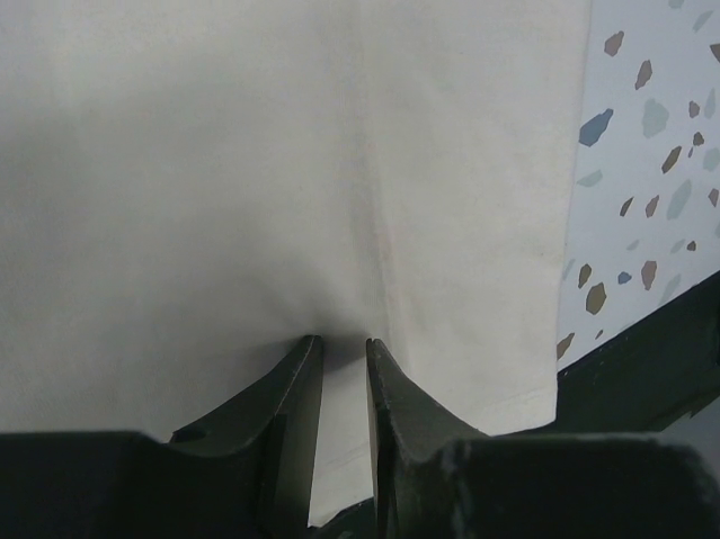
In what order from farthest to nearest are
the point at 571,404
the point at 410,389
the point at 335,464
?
the point at 571,404 > the point at 335,464 > the point at 410,389

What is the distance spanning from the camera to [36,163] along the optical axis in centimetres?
9.8

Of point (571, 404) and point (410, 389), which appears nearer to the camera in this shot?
point (410, 389)

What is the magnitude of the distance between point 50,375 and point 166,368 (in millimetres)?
28

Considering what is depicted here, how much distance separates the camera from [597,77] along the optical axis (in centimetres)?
16.4

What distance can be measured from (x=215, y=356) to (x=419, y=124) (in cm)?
9.5

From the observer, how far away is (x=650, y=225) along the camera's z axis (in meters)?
0.216

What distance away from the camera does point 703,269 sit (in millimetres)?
259

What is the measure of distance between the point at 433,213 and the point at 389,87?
0.044 meters

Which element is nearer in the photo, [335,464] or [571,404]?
[335,464]

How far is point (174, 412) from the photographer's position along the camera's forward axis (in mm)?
134

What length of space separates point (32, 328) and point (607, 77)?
0.676 ft

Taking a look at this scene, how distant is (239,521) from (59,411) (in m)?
0.087

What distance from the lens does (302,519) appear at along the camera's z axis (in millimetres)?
119

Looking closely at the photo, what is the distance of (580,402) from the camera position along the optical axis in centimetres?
24.6

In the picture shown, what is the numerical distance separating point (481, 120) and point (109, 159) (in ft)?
0.365

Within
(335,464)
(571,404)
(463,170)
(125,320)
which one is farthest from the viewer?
(571,404)

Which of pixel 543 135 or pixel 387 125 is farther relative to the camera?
pixel 543 135

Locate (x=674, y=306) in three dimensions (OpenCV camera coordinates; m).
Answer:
(0.188, 0.022, 0.257)

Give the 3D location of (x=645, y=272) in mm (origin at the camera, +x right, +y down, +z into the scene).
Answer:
(153, 2, 231)

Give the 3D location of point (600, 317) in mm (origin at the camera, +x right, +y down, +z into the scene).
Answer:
(126, 25, 227)

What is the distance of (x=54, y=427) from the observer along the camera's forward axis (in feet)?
0.392

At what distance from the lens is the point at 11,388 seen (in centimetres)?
11.1
